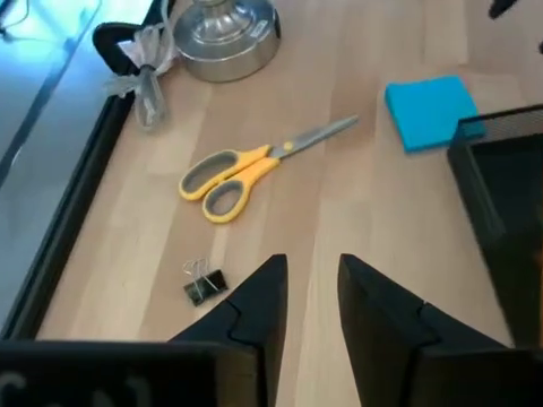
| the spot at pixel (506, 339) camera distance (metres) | 0.262 |
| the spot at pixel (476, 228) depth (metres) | 0.286 |
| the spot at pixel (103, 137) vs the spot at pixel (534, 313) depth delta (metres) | 0.177 |
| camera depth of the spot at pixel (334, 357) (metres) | 0.279 |
